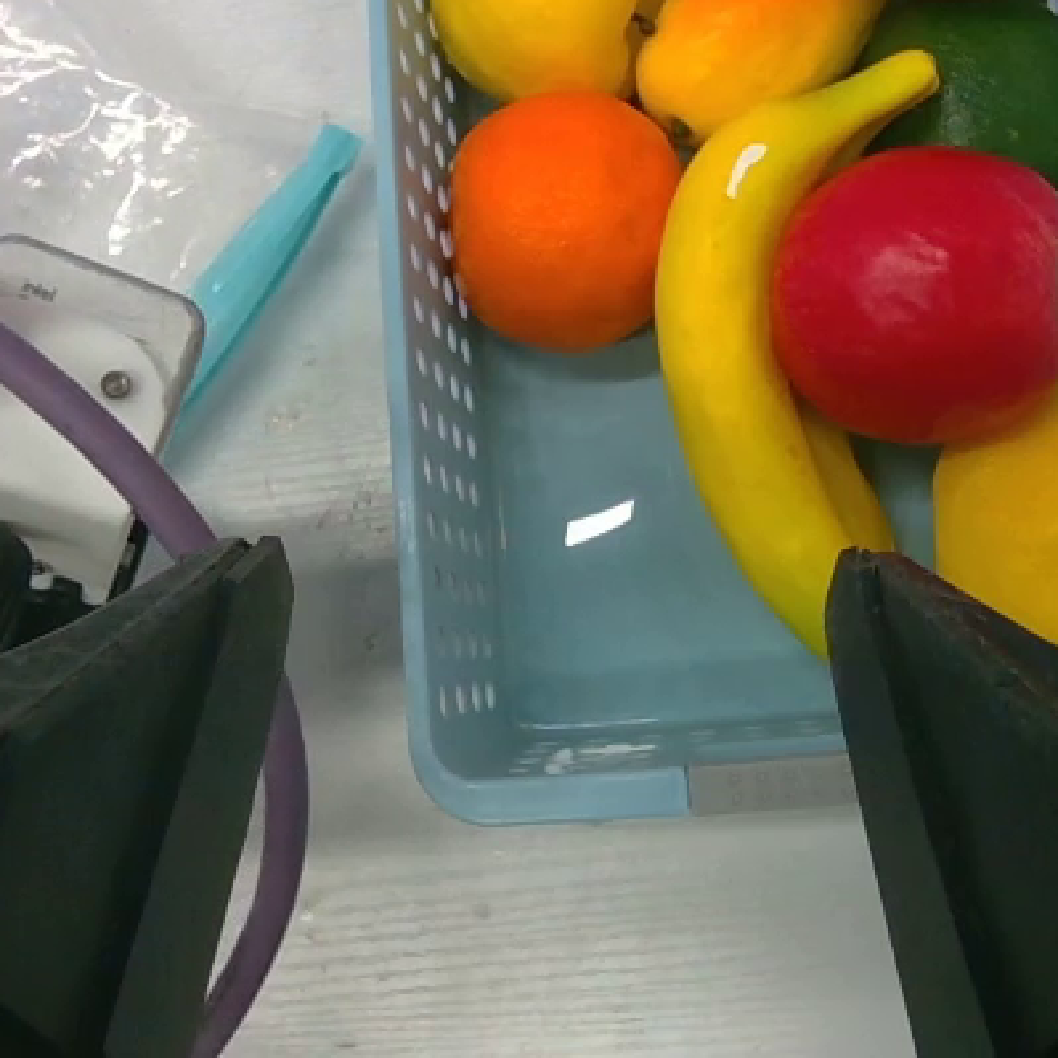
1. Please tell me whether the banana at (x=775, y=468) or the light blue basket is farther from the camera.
The light blue basket
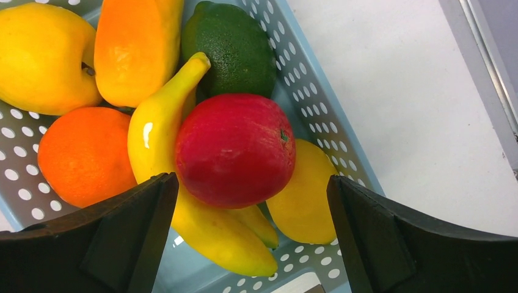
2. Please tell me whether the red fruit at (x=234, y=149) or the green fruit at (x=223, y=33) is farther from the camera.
The green fruit
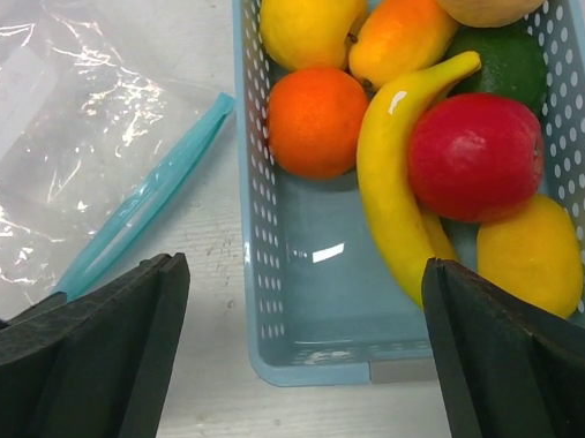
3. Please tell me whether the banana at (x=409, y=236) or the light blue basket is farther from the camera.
The light blue basket
